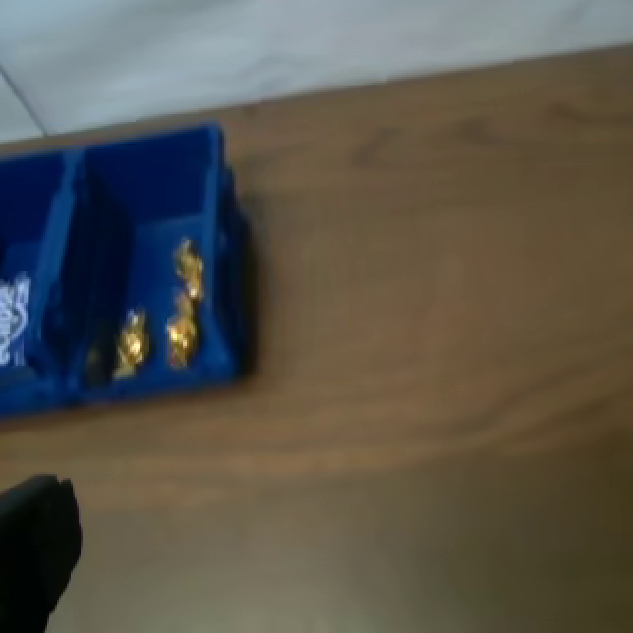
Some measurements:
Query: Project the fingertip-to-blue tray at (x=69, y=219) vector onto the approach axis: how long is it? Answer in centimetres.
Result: 28.3
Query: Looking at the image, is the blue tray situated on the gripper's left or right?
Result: left
